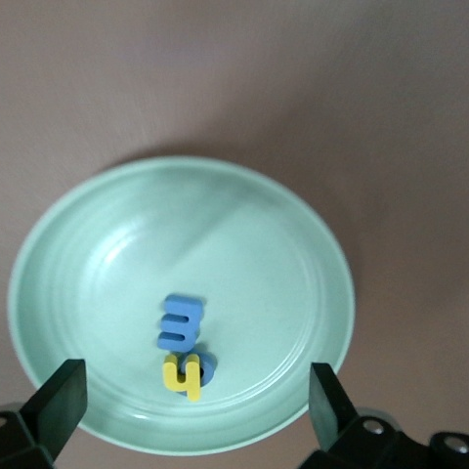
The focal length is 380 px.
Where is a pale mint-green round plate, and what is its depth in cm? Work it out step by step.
Pixel: (203, 229)
Edge pixels: (8, 306), (353, 306)
Apparent size = 353 - 8 = 345 px
Actual size ≈ 19.6 cm
Distance from the camera = focal length * actual size / apparent size = 380 * 19.6 / 345 = 21.6 cm
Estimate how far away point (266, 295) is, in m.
0.24
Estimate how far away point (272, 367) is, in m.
0.26
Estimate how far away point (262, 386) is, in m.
0.26
